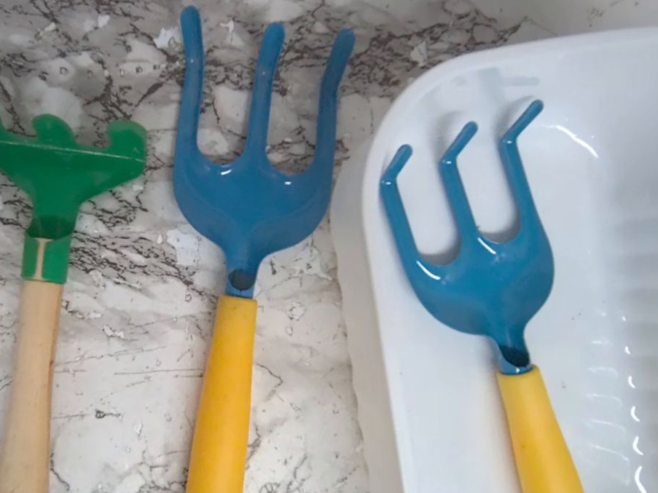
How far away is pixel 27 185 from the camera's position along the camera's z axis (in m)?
0.18

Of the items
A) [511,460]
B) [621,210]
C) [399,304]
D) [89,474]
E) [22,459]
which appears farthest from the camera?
[621,210]

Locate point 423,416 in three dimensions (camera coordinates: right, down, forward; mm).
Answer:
(41, 77, 257)

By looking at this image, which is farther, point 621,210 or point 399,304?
point 621,210

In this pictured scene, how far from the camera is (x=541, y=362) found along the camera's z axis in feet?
0.92

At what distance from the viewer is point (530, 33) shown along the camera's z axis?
0.28 meters

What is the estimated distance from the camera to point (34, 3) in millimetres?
194

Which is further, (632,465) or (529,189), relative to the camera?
(632,465)

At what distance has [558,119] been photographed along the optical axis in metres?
0.29

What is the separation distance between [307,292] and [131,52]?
0.13 metres

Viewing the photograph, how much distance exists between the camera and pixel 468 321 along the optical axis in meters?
0.26

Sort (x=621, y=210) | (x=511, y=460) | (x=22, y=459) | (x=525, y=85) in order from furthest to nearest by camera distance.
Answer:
(x=621, y=210) > (x=511, y=460) > (x=525, y=85) > (x=22, y=459)

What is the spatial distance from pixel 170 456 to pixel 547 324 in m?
0.19

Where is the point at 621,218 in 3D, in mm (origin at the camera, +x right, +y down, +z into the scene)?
(138, -13, 297)

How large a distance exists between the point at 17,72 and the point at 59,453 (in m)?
0.16

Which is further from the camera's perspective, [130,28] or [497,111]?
[497,111]

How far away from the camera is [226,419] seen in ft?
0.67

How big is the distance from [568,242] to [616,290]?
3.5cm

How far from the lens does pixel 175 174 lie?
8.29 inches

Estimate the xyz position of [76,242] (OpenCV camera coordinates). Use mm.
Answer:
(-112, -2, 199)

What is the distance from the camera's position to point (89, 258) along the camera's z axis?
201 mm

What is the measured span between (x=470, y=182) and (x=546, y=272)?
5.1 centimetres

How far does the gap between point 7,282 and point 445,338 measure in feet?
0.68
